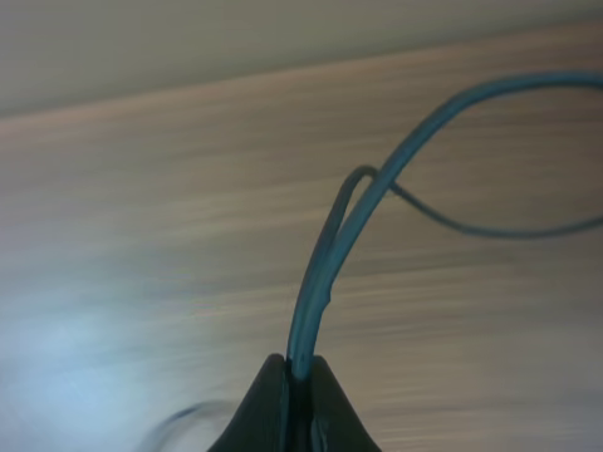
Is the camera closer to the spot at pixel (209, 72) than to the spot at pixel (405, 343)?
no

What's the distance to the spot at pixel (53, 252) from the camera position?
0.360 metres

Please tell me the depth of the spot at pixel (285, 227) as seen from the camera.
0.349 metres

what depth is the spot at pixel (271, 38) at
0.400 metres

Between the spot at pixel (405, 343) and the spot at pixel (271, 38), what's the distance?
0.308 metres

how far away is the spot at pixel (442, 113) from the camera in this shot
0.383 metres

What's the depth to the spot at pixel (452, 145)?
0.368 metres

